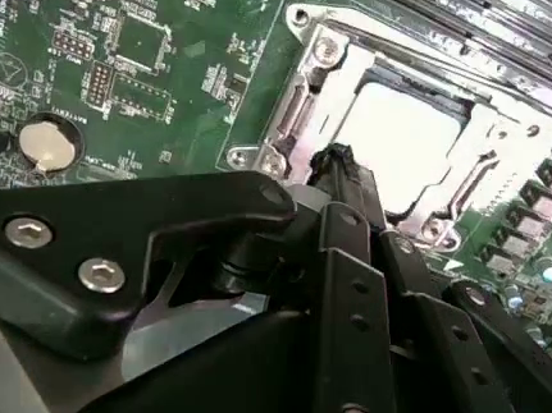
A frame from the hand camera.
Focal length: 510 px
Prompt: How far is the cpu near (x=402, y=142) from where the picture was taken? (in cm) Round it.
Response: 19

Prompt: Say how far point (x=178, y=224) is from the cpu near (x=402, y=142). (in cm) Round it.
Response: 12

Prompt: Tell me the distance between point (x=541, y=105) and point (x=318, y=261). (in cm) Round it.
Response: 13

Prompt: If I'm looking through this camera, how far away is point (x=67, y=234)? (in cm) Round it.
Response: 8

